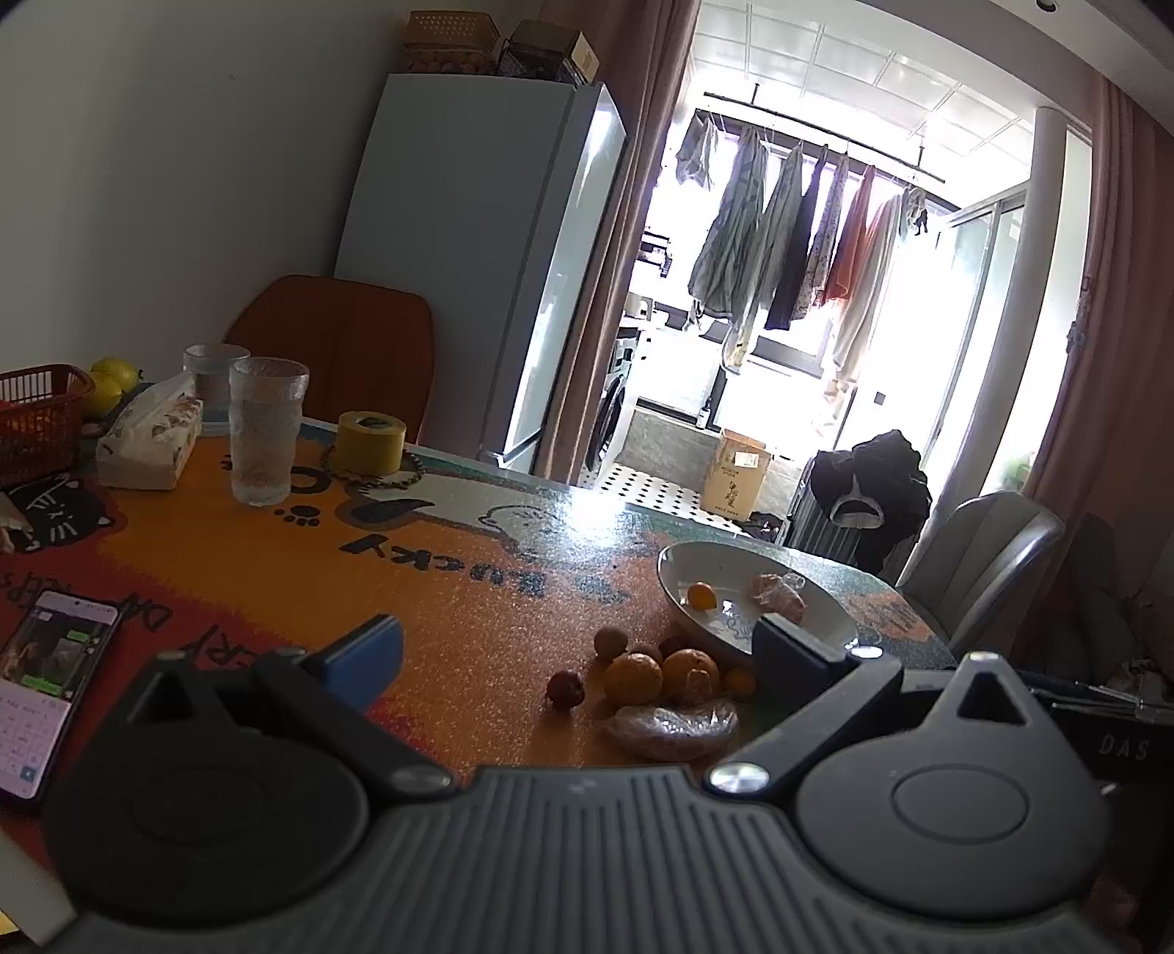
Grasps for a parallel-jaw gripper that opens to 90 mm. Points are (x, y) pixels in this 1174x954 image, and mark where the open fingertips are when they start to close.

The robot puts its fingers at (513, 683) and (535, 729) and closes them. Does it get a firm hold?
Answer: No

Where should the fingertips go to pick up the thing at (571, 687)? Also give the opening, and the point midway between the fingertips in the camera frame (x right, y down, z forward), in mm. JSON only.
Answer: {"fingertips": [[547, 671], [553, 727]], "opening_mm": 52, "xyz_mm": [-18, 132, 332]}

